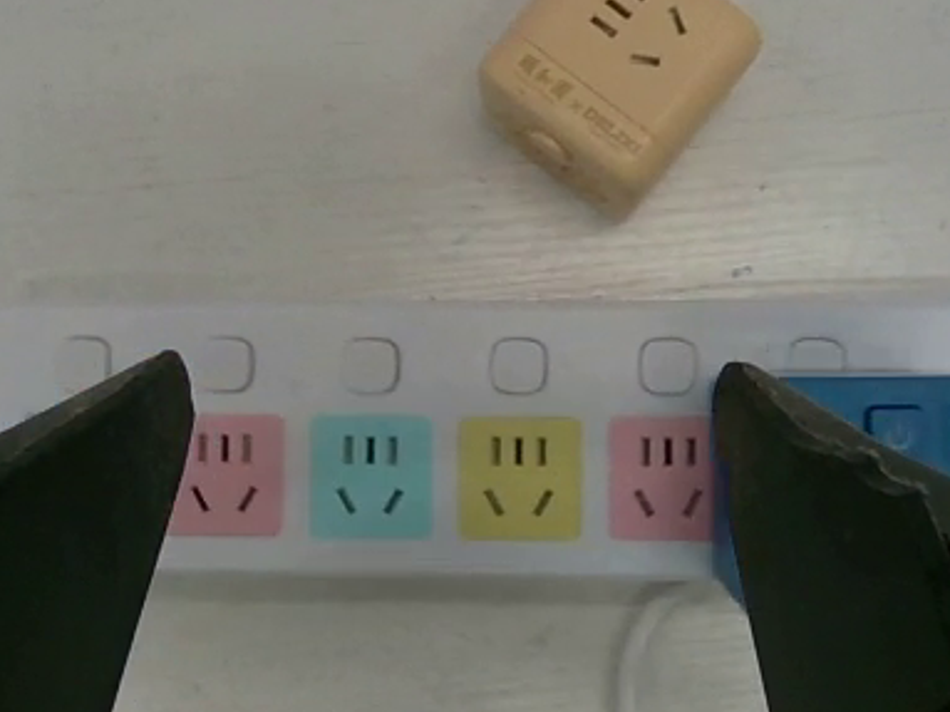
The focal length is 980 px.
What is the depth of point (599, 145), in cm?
25.2
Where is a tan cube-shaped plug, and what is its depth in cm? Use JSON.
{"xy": [621, 58], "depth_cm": 25.3}
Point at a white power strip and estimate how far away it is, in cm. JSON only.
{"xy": [373, 437], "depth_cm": 27.4}
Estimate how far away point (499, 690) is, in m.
0.29
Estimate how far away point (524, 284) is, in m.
0.31
